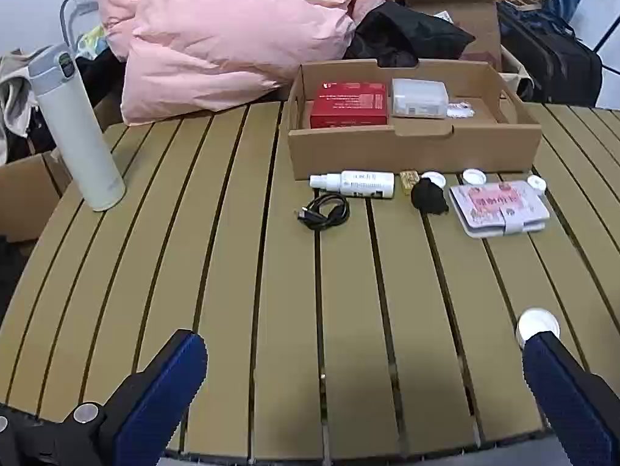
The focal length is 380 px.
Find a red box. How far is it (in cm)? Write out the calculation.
Position in the image: (349, 105)
Opposite edges: (312, 105), (387, 102)
Size in the image = sqrt((387 - 312)^2 + (105 - 102)^2) = 75 px
Actual size: about 10.4 cm
Depth = focal length * actual size / size in the image = 380 * 10.4 / 75 = 52.7 cm
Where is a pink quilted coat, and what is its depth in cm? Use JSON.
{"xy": [226, 19], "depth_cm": 46.1}
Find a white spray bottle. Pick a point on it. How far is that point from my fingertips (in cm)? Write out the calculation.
Where the fingertips would meet: pixel (361, 323), depth: about 13.1 cm
White spray bottle: pixel (354, 182), depth: about 41.0 cm
Ahead = object depth - fingertip depth = 41.0 - 13.1 = 27.9 cm
Right of the fingertips: about -0.8 cm
Down from the fingertips: about -8.1 cm
Straight-line distance = sqrt(ahead^2 + right^2 + down^2) = sqrt(27.9^2 + (-0.8)^2 + (-8.1)^2) = 29.1 cm
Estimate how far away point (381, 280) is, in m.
0.353
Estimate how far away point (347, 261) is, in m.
0.363
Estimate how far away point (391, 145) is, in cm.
41.5
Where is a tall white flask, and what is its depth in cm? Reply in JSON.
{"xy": [77, 129], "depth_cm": 33.2}
